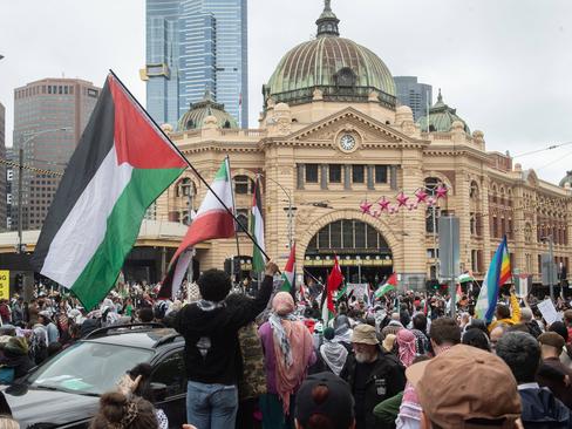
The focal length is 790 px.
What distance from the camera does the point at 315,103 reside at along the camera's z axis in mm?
66876

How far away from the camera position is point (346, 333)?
37.1 feet

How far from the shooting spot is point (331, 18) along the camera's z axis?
251 feet

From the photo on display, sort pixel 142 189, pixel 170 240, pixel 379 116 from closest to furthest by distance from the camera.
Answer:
1. pixel 142 189
2. pixel 170 240
3. pixel 379 116

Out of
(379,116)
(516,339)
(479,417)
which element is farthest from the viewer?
(379,116)

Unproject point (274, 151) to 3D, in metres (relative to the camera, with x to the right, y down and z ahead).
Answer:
(-0.88, -4.95, 62.06)

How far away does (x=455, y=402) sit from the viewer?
2.74 meters

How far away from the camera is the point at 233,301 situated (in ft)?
22.1

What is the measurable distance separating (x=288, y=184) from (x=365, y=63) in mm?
16030

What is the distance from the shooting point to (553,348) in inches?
269

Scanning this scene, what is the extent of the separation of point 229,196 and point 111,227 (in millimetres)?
4080

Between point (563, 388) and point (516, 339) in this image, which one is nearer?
point (516, 339)

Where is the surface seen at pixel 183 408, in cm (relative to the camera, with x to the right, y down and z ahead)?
(-104, 198, 796)

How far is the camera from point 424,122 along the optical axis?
78785 mm

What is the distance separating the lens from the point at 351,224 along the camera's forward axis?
62587 millimetres

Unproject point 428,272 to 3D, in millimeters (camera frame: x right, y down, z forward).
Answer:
(11400, 4650, 63565)

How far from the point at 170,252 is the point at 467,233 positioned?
24.9 m

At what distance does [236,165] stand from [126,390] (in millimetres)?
58681

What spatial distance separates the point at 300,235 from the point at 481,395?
58361 millimetres

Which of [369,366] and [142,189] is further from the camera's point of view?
[142,189]

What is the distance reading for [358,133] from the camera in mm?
62832

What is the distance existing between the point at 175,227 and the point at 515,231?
3563cm

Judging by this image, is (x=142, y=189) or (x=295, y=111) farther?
(x=295, y=111)
